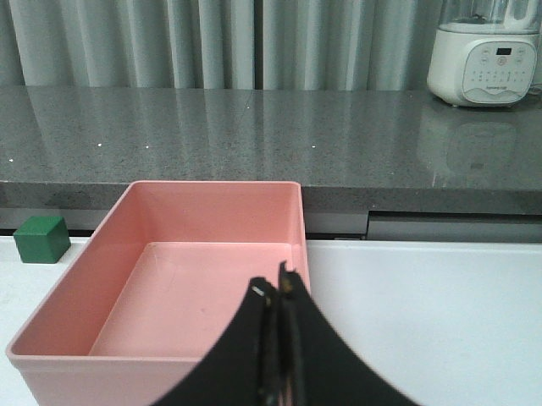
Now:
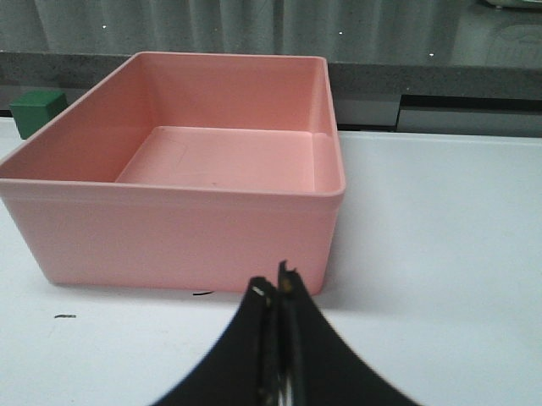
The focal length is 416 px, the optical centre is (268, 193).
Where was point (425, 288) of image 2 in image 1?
out of view
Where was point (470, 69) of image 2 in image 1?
[426, 190]
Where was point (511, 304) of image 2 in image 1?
out of view
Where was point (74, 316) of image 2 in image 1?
out of view
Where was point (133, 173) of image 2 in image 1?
[127, 300]
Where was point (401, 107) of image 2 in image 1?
[370, 219]
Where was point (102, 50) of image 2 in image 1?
[99, 177]
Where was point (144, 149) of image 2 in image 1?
[137, 270]
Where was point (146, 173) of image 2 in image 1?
[140, 299]
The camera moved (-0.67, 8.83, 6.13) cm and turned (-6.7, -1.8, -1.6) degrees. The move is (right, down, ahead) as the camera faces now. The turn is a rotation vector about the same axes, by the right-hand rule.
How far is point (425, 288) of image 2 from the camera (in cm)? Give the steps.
Match in image 1: out of view, so can't triangulate
Depth ≈ 33.9 cm
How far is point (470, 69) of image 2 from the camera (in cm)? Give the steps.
Match in image 1: (426, 190)
Lens distortion: small
Without the rotation = (426, 190) rotated by (6.7, 1.8, 1.6) degrees = (443, 145)
Disparity in y = 145 − 69 = 76 px
Pixels from centre = 145 − 193 = -48 px
Depth = (focal length × move down − pixels from centre × move ahead) / disparity = (416 × 8.83 − (-48) × 6.13) / 76 = (3673.28 − (-294.24)) / 76 = 3967.52 / 76 = 52.2 cm
